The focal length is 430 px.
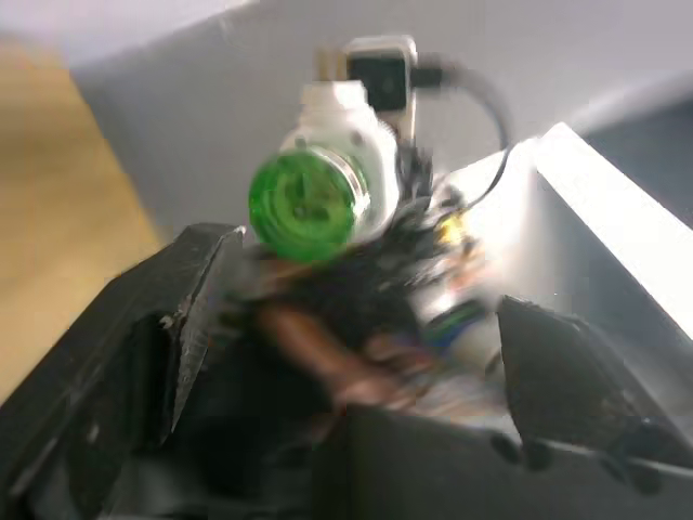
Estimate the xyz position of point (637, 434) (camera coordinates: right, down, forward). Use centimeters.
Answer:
(5.0, 3.0, 7.3)

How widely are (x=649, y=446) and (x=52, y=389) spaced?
0.095 meters

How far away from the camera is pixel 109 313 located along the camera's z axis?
2.55 inches

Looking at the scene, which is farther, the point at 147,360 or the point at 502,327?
the point at 502,327

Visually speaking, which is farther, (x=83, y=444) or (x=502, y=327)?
(x=502, y=327)

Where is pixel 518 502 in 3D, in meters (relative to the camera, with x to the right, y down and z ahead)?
(0.019, 0.027, 0.048)

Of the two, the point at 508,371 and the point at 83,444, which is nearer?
the point at 83,444

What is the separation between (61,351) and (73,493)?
0.067 feet

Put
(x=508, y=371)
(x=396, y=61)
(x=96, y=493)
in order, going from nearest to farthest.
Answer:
(x=96, y=493) → (x=508, y=371) → (x=396, y=61)

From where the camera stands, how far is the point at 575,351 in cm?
8.5

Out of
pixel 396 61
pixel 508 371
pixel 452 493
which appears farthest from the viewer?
pixel 396 61

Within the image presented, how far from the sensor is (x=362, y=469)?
1.89 inches

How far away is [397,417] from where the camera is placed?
5.6cm

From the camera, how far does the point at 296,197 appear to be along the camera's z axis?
16.6 cm

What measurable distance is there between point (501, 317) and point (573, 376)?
25mm

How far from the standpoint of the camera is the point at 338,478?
5.1 cm

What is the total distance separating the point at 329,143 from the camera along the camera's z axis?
0.609 feet

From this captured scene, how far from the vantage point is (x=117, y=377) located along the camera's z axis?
0.065 m

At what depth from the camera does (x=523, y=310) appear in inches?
3.98

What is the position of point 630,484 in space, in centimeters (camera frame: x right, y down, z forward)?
(3.7, 2.9, 5.5)

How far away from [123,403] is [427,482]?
0.160 ft
